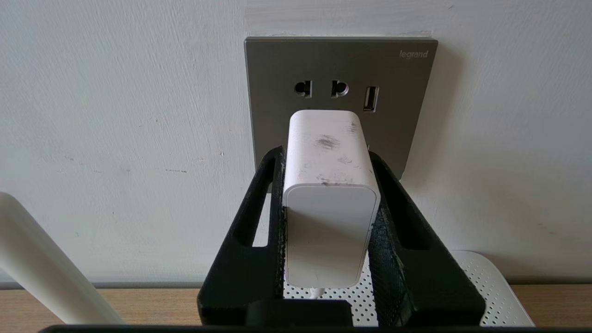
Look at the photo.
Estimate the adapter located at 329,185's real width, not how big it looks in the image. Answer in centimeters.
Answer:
Approximately 3.0 centimeters
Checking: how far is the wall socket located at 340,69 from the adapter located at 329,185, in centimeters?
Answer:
Approximately 7.1 centimeters
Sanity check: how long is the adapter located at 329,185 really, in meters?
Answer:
Approximately 0.071 meters
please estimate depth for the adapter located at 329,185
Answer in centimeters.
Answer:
Approximately 8.9 centimeters
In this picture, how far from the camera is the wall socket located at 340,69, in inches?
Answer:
Approximately 5.4 inches
